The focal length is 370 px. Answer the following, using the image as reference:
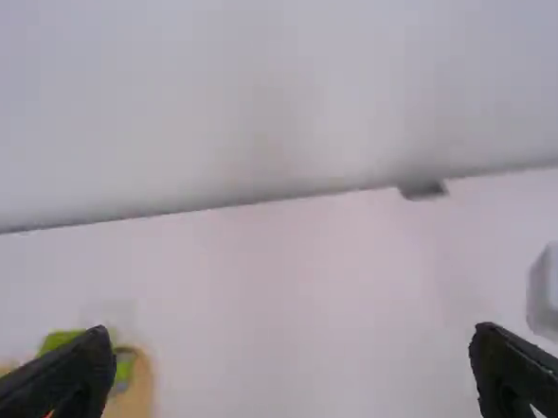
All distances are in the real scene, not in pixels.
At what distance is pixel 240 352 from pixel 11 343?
0.243m

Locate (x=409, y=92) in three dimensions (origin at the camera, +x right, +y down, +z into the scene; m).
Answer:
(0.160, -0.143, 0.447)

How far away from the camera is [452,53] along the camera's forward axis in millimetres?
415

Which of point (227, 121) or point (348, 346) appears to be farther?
point (227, 121)

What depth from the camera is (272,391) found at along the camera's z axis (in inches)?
13.77

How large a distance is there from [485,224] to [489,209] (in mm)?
29

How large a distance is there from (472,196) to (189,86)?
0.391m

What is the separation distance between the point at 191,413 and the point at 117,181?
299mm

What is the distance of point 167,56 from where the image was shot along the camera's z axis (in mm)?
377

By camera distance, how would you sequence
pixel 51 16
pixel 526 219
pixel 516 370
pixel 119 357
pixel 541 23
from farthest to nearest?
1. pixel 526 219
2. pixel 541 23
3. pixel 119 357
4. pixel 51 16
5. pixel 516 370

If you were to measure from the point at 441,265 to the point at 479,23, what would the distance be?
0.896 ft

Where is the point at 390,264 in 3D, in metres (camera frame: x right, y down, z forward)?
(0.133, 0.066, 0.434)

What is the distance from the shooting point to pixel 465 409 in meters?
0.330

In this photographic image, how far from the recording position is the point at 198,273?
440mm

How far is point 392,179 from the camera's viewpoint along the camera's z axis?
0.535 metres

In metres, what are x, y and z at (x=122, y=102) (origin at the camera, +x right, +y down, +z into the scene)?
(-0.170, -0.116, 0.408)

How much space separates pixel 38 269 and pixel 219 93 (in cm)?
30.7

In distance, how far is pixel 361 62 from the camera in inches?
16.18

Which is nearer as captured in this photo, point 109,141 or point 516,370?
point 516,370

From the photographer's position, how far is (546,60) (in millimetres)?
437

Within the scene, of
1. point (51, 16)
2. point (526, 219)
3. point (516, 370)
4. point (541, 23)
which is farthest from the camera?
point (526, 219)

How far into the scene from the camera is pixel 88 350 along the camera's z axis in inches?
3.33

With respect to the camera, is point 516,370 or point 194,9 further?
point 194,9
